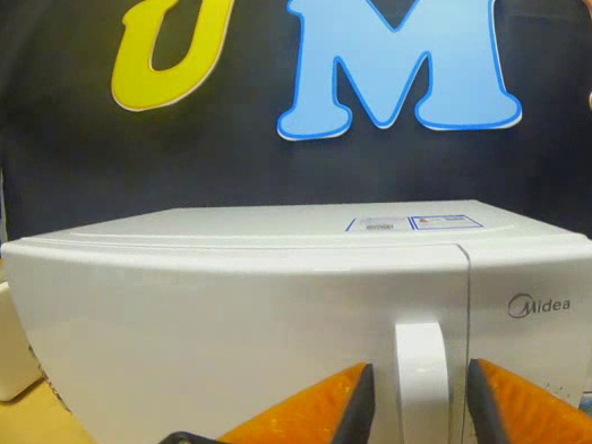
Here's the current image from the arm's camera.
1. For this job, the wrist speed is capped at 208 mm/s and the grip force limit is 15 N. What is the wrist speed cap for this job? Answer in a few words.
208 mm/s
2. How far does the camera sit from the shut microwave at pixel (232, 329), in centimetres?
15.9 cm.
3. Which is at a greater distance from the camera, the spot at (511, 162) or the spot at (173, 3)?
Looks like the spot at (173, 3).
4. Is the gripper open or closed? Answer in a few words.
It is open
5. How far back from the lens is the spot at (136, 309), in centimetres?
It's about 17.4 cm away.
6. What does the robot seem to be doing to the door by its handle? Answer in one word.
Opening
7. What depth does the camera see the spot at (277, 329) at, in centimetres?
Approximately 15.3 cm.
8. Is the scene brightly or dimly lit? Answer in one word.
Brightly
